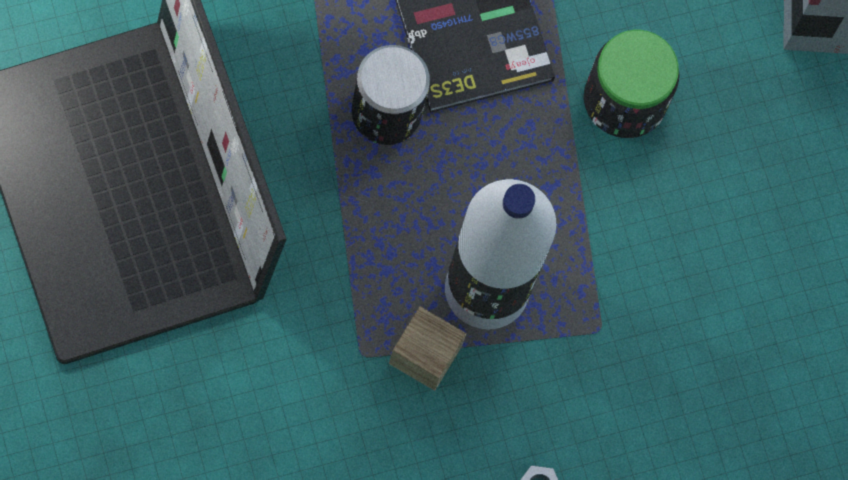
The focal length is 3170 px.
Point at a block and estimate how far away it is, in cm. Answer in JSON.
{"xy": [427, 348], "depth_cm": 320.4}
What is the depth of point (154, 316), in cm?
323.7
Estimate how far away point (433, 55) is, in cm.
333.8
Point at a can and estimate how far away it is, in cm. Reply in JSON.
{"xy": [390, 94], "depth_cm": 322.1}
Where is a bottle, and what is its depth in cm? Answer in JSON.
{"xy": [499, 253], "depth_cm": 304.0}
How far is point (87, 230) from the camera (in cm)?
325.7
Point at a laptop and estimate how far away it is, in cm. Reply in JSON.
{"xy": [134, 185], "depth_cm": 327.4}
